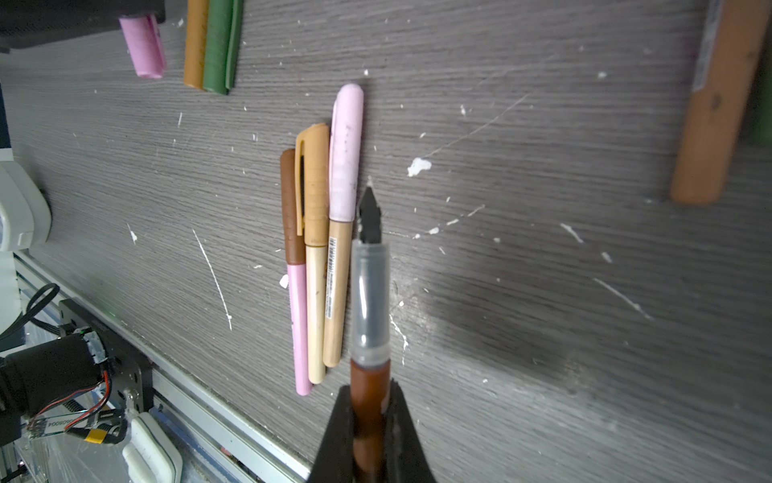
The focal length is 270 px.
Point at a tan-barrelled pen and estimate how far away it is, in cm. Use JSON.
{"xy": [312, 145], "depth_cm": 13.3}
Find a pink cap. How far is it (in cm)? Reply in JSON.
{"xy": [350, 103], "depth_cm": 12.1}
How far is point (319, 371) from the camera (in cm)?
16.0
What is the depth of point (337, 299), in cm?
14.4
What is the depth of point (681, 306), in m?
0.090
